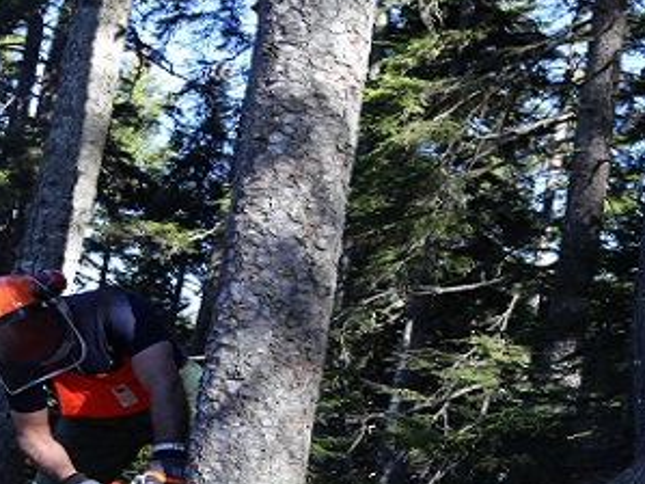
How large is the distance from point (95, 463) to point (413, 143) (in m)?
4.15

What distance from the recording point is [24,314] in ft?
16.4

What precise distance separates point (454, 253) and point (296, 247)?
7.88m

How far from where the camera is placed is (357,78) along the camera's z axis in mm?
4546

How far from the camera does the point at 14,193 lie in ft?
50.0

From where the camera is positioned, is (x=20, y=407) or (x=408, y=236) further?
(x=408, y=236)

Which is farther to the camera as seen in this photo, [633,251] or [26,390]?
[633,251]

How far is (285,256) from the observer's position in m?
4.30

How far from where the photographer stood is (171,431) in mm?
4940

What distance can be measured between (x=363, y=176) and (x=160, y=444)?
438 centimetres

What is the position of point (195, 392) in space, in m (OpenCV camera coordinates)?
(-0.62, 0.74, 5.32)

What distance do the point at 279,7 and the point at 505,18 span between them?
33.9ft

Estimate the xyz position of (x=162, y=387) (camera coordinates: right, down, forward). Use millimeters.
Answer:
(-731, 670, 4972)

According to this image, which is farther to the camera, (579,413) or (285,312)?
(579,413)

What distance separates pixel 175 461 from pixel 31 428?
2.58 feet

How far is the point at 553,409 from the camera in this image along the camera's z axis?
27.6 feet

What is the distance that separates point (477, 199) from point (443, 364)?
11.3 ft

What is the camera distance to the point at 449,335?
1394cm

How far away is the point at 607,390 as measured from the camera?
7910mm

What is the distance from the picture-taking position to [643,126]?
11.8m

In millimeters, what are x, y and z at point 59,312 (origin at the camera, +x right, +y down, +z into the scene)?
(-1231, 331, 5106)

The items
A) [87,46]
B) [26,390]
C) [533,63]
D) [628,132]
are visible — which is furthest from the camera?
[628,132]

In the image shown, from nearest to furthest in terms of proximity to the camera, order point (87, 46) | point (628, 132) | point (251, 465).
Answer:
1. point (251, 465)
2. point (87, 46)
3. point (628, 132)
